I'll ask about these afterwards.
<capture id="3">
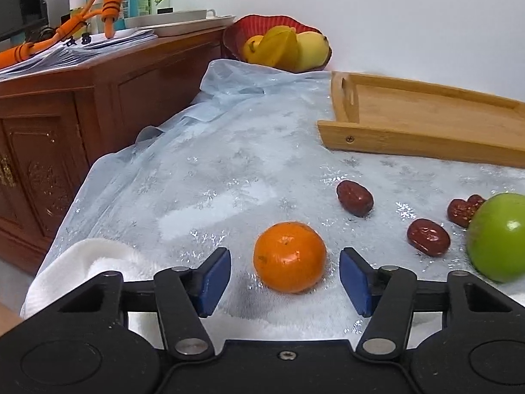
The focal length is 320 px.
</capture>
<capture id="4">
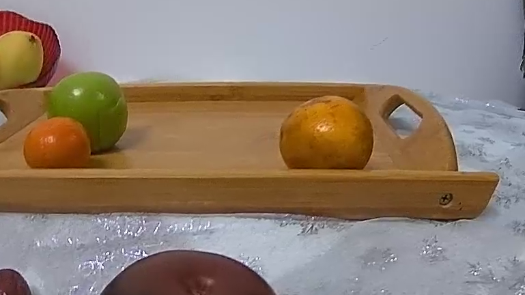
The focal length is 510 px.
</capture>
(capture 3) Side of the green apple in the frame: right.
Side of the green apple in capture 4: left.
